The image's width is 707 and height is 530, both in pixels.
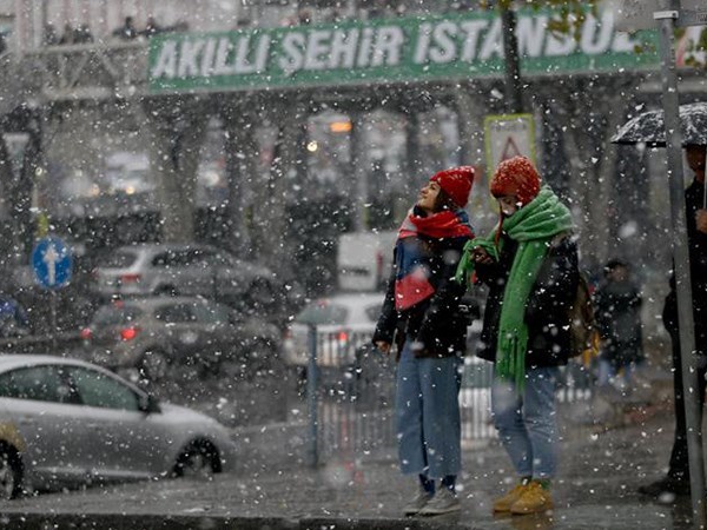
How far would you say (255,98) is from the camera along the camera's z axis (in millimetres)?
38432

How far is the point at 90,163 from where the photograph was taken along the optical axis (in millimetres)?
47543

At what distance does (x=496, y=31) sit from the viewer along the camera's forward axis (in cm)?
3432

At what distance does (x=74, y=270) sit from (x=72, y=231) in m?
7.98

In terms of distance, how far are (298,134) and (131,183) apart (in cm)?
1238

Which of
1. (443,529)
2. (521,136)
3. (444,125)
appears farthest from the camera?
(444,125)

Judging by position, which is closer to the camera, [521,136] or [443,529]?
[443,529]

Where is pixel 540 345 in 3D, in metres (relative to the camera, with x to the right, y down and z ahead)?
(0.92, 0.40, 8.66)

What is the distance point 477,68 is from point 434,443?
26463mm

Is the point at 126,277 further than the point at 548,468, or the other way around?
the point at 126,277

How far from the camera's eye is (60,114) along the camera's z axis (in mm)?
37515

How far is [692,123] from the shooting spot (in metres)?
9.14

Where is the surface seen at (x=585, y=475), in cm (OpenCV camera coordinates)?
(154, 140, 1166)

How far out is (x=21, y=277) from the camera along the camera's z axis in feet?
125

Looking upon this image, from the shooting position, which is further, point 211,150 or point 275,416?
point 211,150

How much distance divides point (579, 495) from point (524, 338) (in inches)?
71.0

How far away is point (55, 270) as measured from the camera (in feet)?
77.3

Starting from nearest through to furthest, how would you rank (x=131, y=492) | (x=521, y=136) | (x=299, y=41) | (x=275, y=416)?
1. (x=131, y=492)
2. (x=521, y=136)
3. (x=275, y=416)
4. (x=299, y=41)

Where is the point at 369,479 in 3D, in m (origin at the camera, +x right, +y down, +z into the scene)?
(0.11, 1.54, 12.60)

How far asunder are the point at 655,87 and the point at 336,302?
11208 millimetres

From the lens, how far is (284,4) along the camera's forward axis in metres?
38.2

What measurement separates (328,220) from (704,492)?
4008 cm

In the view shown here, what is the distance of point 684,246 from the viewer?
7504 millimetres
